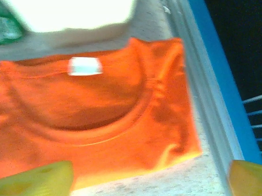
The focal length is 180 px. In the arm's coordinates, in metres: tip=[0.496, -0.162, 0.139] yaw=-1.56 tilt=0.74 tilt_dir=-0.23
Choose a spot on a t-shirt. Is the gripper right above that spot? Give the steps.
T-shirt: at (100, 124)
Where the gripper would land: (129, 160)
Gap right in the picture ≈ -0.031 m
Gap up in the picture ≈ 0.035 m
Picture right, in the arm's axes = (cos(yaw), sin(yaw)) = (cos(-1.56), sin(-1.56)) = (0.011, -1.000)
Picture up, in the arm's axes = (-sin(yaw), cos(yaw)) = (1.000, 0.011)
Move = gap right × picture right + gap up × picture up = -0.031 × (0.011, -1.000) + 0.035 × (1.000, 0.011) = (0.035, 0.031) m
New position = tip + move = (0.496, -0.162) + (0.035, 0.031) = (0.531, -0.131) m
Distance to move = √(0.035² + 0.031²) = 0.047 m
Lined up (within 0.02 m)? 0.047 ≥ 0.02, so no
